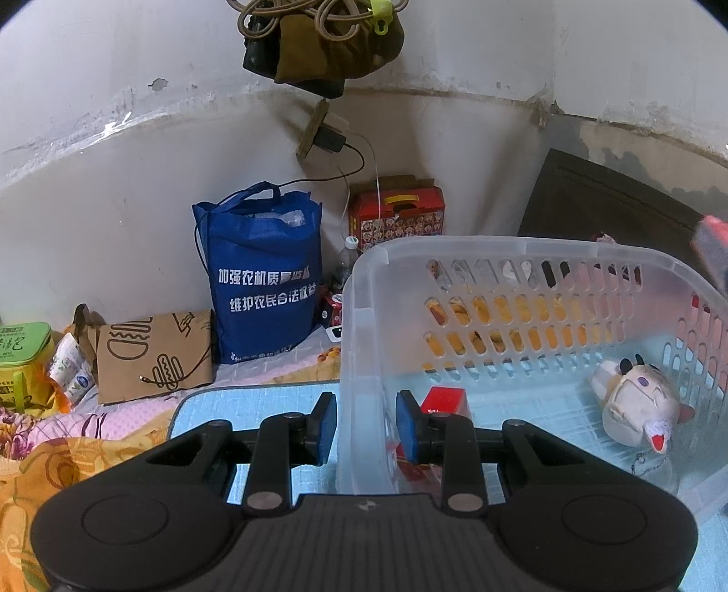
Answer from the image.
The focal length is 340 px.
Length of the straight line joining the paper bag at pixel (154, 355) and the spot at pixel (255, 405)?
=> about 0.563 metres
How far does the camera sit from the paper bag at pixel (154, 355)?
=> about 0.663 metres
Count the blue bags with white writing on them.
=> One
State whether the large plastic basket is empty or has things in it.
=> The basket has things in it.
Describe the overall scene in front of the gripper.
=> A translucent slotted plastic basket holding a pale soft toy and a red box sits in front of the black gripper jaws. Behind it, a blue bag with white writing, a brown paper bag with food drawings and a red box stand near a worn, pale wall. Patterned cloths lie at the lower left.
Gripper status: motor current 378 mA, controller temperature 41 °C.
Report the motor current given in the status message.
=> 378 mA
